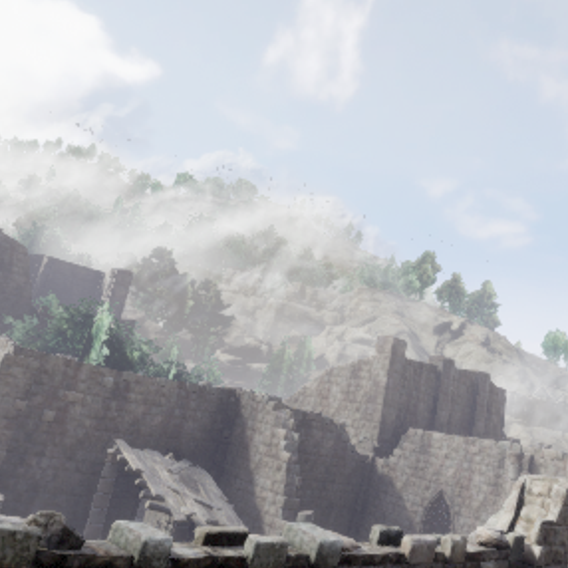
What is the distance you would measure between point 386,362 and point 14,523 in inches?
1240

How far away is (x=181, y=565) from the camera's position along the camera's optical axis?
756cm

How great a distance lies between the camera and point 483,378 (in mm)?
42817

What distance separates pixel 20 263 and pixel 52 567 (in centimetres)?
4330

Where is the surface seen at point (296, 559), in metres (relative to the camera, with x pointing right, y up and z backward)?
(0.26, -3.55, -8.51)

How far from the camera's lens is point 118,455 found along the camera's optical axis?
79.9 ft

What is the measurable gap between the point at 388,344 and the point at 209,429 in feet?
40.1

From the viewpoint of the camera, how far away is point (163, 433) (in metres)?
29.2

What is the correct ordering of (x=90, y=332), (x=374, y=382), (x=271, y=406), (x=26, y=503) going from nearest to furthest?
(x=26, y=503) → (x=271, y=406) → (x=374, y=382) → (x=90, y=332)

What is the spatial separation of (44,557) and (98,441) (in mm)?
21633

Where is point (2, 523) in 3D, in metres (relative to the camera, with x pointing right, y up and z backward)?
(-2.55, -2.25, -6.73)

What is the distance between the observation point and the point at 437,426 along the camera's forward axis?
39.6 m

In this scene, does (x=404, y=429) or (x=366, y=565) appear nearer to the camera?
(x=366, y=565)

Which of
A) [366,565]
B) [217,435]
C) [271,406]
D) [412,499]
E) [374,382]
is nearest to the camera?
[366,565]

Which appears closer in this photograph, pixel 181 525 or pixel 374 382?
pixel 181 525

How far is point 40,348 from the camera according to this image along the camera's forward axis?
131ft

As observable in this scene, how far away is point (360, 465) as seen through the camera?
3578 cm

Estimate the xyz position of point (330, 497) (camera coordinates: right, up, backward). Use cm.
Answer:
(280, -1135, -3452)

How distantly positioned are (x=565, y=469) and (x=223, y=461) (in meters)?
15.4

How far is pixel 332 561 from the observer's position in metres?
8.73

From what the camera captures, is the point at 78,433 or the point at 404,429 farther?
the point at 404,429

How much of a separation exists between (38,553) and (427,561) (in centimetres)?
580

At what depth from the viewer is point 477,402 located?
4232 centimetres
